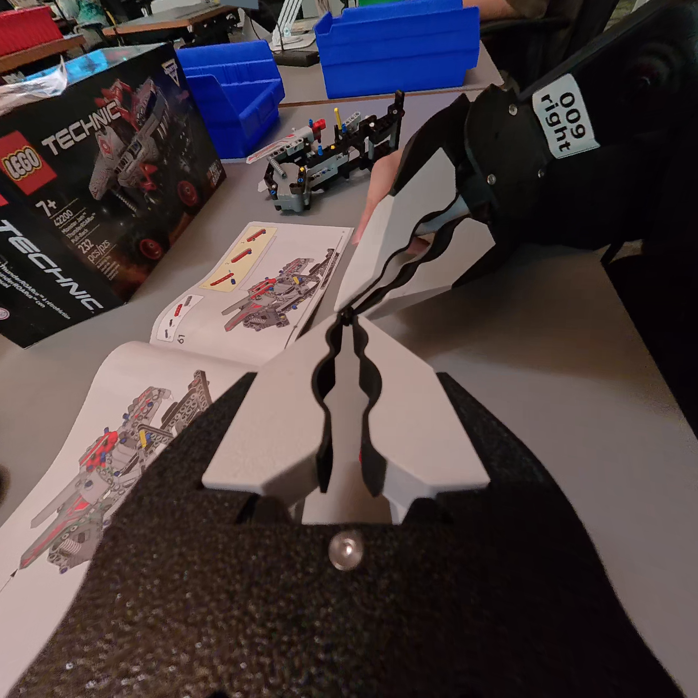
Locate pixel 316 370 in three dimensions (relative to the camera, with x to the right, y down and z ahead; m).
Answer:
(-0.011, 0.007, 0.097)

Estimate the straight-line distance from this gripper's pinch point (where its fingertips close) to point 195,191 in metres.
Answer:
0.343

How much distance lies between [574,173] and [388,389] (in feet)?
0.916

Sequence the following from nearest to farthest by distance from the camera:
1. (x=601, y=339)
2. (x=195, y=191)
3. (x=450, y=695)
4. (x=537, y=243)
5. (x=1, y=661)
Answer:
(x=450, y=695) → (x=1, y=661) → (x=601, y=339) → (x=537, y=243) → (x=195, y=191)

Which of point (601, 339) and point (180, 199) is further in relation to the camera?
point (180, 199)

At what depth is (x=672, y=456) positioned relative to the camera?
0.531ft

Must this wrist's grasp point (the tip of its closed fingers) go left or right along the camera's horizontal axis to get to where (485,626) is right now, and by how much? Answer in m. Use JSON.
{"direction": "right", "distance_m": 0.020}

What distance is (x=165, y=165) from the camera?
0.322 meters

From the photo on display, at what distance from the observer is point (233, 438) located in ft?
0.244

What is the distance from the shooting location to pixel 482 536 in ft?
0.182

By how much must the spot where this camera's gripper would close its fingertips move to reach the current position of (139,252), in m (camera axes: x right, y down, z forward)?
(-0.212, -0.083, 0.143)

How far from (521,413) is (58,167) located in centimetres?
37.7

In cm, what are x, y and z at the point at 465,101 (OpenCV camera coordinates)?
(6.3, -13.3, 15.8)

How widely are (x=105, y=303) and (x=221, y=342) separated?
0.141 metres

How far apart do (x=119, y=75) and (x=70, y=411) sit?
0.979 ft

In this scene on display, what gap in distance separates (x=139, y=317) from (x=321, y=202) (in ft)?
0.783

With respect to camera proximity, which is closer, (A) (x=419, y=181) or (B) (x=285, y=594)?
(B) (x=285, y=594)

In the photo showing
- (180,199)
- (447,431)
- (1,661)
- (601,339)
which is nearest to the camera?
(447,431)

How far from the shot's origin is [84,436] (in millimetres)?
197

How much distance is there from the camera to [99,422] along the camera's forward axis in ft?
0.651

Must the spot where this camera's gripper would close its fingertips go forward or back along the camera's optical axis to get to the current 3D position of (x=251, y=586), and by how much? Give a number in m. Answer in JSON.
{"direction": "back", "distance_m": 0.107}

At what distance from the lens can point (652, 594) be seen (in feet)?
0.428

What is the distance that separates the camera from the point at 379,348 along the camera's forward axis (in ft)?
0.358

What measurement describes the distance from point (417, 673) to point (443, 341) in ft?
0.658

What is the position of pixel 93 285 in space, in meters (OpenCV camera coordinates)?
(-0.228, -0.056, 0.261)

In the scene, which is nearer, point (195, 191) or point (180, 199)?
point (180, 199)

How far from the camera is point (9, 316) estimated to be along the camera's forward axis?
0.243 meters
